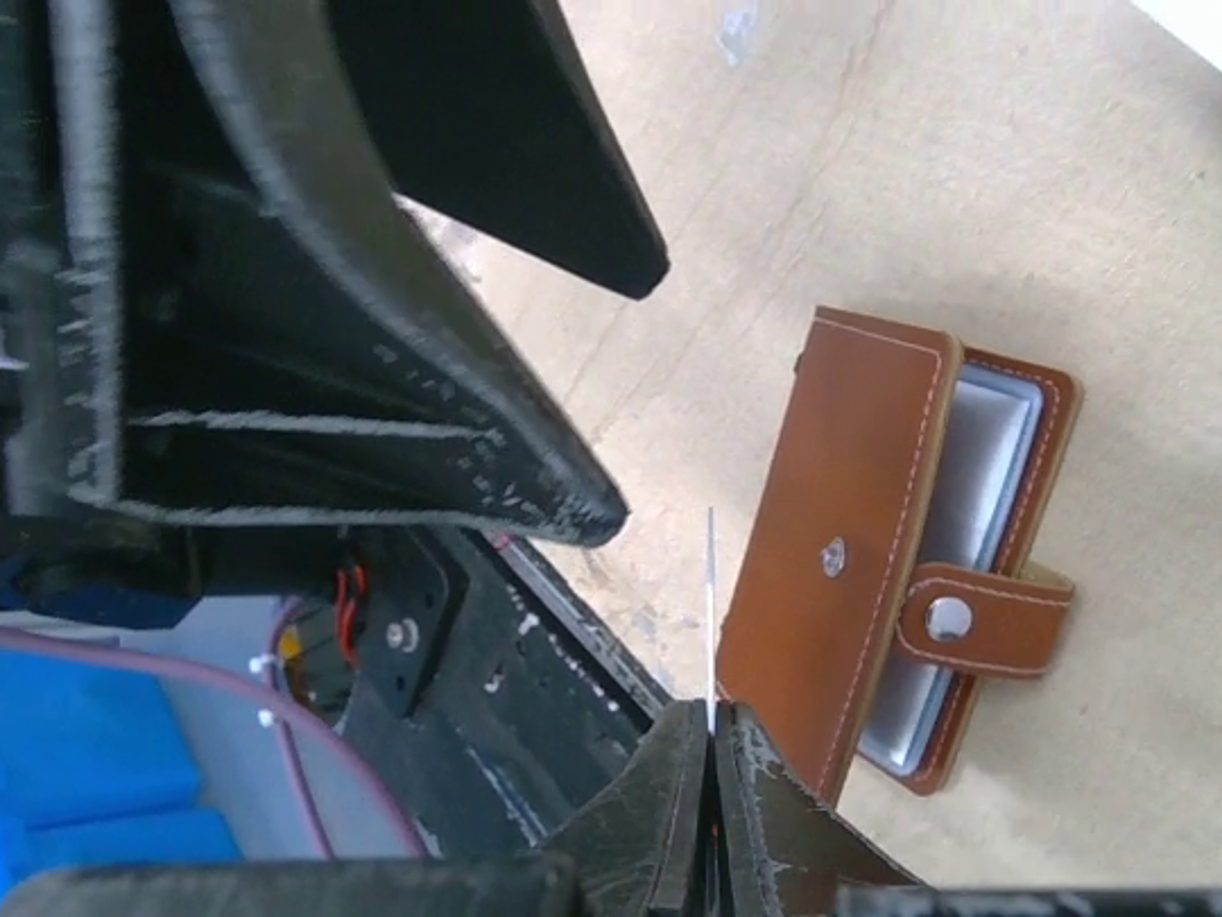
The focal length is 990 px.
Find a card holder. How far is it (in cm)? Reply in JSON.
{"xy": [838, 601], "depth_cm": 20.9}
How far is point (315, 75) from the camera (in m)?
0.10
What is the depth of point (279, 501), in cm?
15.3
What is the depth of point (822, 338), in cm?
22.4
